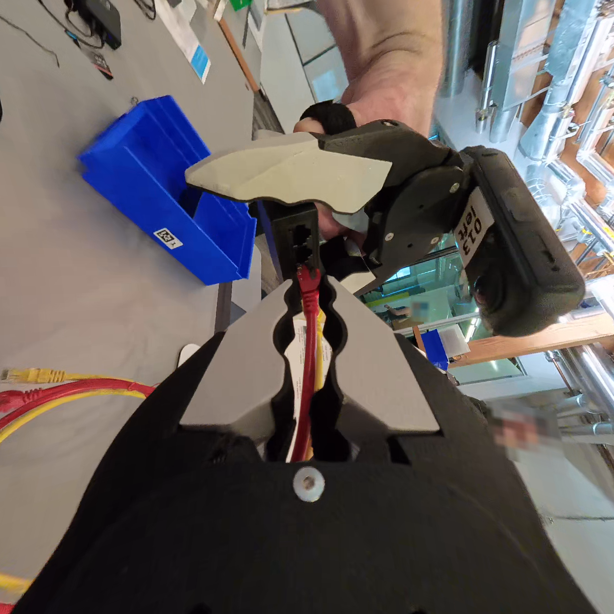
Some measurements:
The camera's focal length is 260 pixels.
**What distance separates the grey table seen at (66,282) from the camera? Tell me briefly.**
Close to 12.6 inches.

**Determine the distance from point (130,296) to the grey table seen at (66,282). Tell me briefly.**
Close to 3.2 inches.

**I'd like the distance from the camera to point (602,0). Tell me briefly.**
67.7 inches from the camera.

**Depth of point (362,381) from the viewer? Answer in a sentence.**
It's roughly 3.0 inches from the lens.

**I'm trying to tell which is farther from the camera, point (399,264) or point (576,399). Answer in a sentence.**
Point (576,399) is further.

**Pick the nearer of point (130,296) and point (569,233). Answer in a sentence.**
The nearer one is point (130,296).

